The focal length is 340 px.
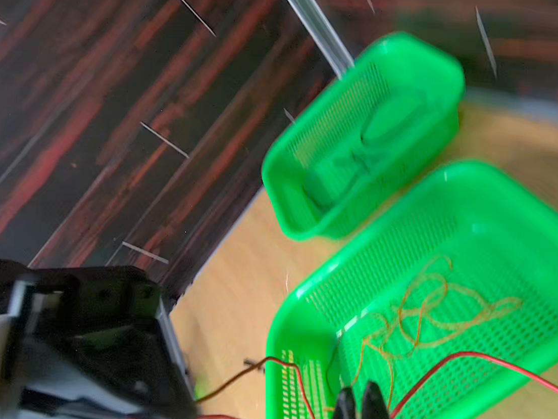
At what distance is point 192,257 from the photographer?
37.20 inches

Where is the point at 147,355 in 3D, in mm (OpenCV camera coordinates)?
(-73, 80, 223)

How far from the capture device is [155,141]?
80.3 centimetres

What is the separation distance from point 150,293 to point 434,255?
1.214 ft

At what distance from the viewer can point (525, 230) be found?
326 millimetres

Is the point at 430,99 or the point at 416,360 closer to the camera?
the point at 416,360

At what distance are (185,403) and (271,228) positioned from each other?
577 mm

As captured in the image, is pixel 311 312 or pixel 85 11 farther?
pixel 85 11

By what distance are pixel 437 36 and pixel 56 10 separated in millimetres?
640

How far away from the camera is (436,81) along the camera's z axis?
0.528m

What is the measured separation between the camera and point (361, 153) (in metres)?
0.660

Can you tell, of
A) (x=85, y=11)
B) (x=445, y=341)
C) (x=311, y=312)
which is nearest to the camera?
(x=445, y=341)

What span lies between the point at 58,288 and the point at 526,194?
0.392 metres

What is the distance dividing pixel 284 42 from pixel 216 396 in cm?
72.2

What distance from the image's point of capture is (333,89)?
66.0cm

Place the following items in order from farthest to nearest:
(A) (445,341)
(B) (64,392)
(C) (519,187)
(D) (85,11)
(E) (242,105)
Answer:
(E) (242,105), (D) (85,11), (A) (445,341), (C) (519,187), (B) (64,392)

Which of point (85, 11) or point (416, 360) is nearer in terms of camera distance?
point (416, 360)

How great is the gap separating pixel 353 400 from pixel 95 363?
15.7cm

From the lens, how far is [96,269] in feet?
0.780

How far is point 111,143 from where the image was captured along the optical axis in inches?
30.48

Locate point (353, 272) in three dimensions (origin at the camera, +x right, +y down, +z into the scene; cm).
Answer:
(10.9, 8.5, 47.4)

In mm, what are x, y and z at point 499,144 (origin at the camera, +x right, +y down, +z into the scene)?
(341, -95, 463)

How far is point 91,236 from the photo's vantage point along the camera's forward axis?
0.829 m
